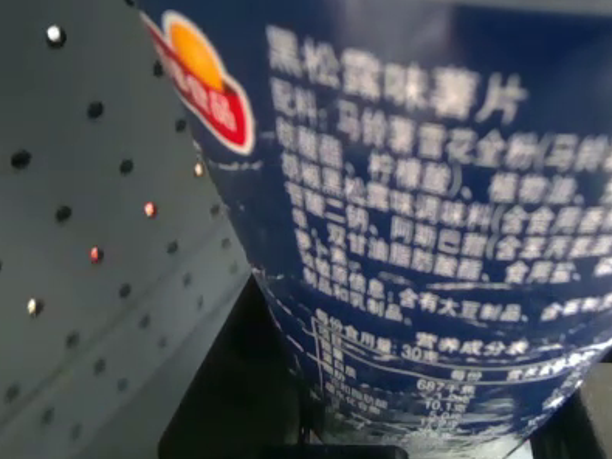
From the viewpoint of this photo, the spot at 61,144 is 15.6 cm away.
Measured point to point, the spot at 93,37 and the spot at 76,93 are 1.6 cm apart.
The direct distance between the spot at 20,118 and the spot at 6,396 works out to 9.7 cm.
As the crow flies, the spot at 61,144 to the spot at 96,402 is 11.7 cm.
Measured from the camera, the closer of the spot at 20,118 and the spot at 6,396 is the spot at 20,118.
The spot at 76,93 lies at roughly 15.3 cm from the camera.
